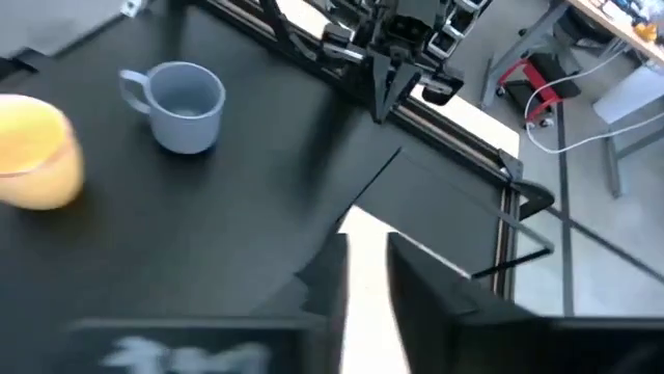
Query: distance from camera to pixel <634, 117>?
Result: ~2655 millimeters.
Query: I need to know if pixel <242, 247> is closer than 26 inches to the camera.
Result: Yes.
